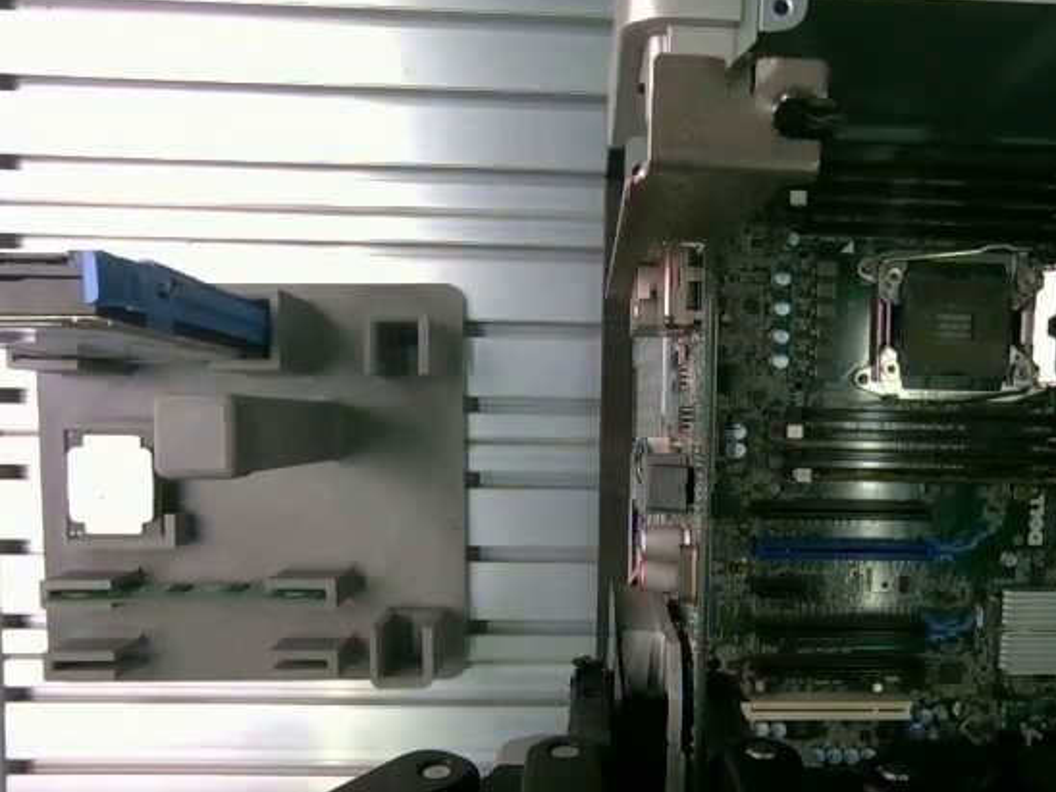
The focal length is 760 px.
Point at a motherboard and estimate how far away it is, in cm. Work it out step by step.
Location: (949, 365)
Edges: (935, 737), (958, 155)
Apparent size = √((958 − 935)² + (737 − 155)²) = 582 px
Physical size ≈ 29.9 cm
Distance from the camera = focal length × physical size / apparent size = 760 × 29.9 / 582 = 39.0 cm
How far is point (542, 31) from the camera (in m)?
0.391
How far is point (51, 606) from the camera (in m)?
0.370
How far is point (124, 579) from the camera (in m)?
0.379
